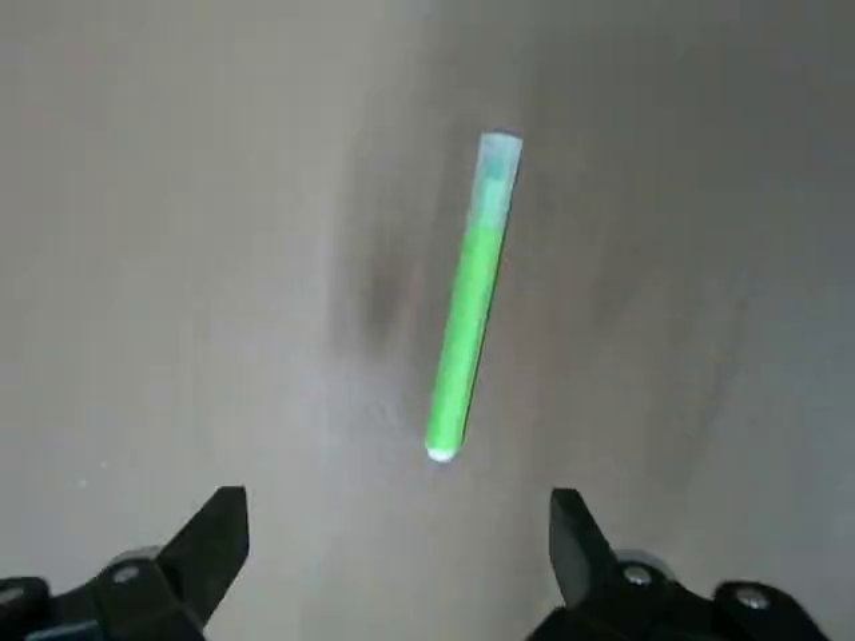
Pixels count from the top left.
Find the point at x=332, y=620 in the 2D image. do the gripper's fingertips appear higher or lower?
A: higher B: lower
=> A
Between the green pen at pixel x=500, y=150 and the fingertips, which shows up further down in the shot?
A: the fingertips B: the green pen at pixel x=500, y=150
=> A
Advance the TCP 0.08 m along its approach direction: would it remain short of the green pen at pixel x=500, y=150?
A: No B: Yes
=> A
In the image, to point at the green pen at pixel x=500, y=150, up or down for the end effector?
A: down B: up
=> B
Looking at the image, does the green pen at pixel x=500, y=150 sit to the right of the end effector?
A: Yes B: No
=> A
